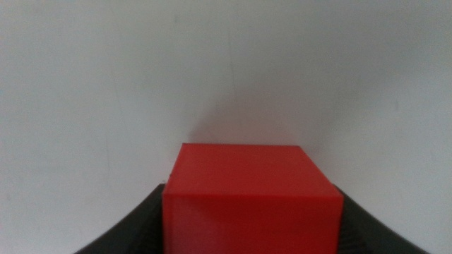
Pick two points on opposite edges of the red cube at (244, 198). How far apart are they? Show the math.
Real span ≈ 5.5 cm
Endpoints: (162, 198), (342, 198)
Span in the image = 342 − 162 = 180 px
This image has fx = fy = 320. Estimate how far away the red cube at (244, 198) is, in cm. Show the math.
Depth = focal length × real span / span in the image = 320 × 5.5 / 180 = 9.8 cm
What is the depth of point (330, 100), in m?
0.13
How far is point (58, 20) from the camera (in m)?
0.12
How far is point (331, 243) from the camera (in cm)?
9.8
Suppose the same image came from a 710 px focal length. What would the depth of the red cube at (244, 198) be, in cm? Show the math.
Depth = focal length × real span / span in the image = 710 × 5.5 / 180 = 21.7 cm
